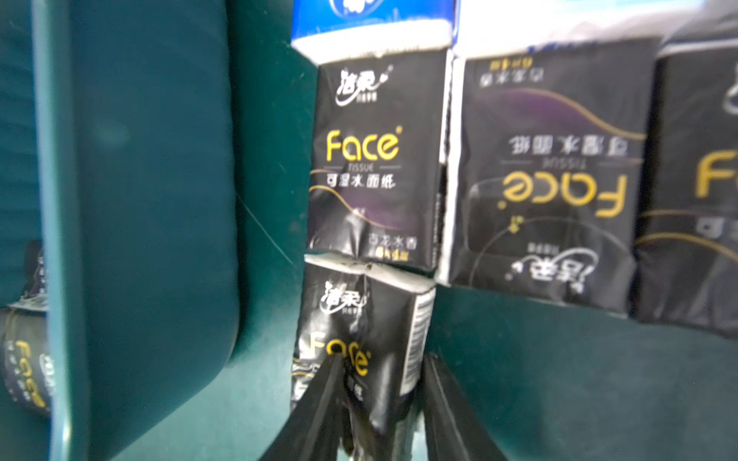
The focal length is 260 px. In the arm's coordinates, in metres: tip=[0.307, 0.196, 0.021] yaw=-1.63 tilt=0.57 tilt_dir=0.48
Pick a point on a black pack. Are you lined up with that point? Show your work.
Black pack: at (383, 98)
Where the gripper would land: (373, 374)
Error right in the image ≈ 0.007 m
Error up in the image ≈ 0.089 m
Image right, in the arm's axes = (cos(yaw), sin(yaw)) = (cos(-1.63), sin(-1.63)) = (-0.059, -0.998)
Image up, in the arm's axes = (-sin(yaw), cos(yaw)) = (0.998, -0.059)
Move = error right * image right + error up * image up = 0.007 * (-0.059, -0.998) + 0.089 * (0.998, -0.059) = (0.088, -0.012) m
Target = tip + move = (0.307, 0.196) + (0.088, -0.012) = (0.395, 0.184) m
Length of the move = sqrt(0.088^2 + (-0.012)^2) = 0.089 m
Lined up (within 0.02 m)? 0.089 >= 0.02, so no
